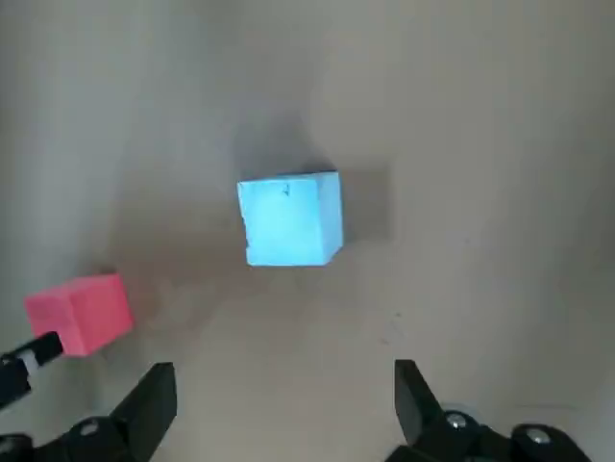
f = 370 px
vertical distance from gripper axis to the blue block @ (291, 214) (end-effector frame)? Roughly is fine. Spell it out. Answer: Up: six centimetres
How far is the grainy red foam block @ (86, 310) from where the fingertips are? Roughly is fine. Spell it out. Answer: Twenty-eight centimetres
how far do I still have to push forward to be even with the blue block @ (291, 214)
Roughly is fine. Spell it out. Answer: Eleven centimetres
